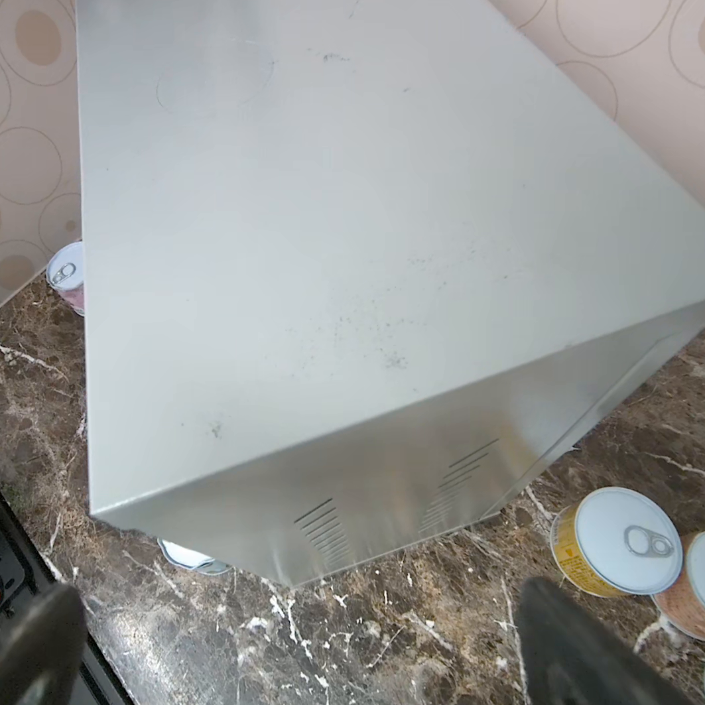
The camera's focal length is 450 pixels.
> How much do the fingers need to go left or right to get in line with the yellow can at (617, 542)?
25.7 centimetres to the right
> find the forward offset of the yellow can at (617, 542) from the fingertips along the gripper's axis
Approx. 18.9 centimetres
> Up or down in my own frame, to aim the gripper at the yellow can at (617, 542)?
Down
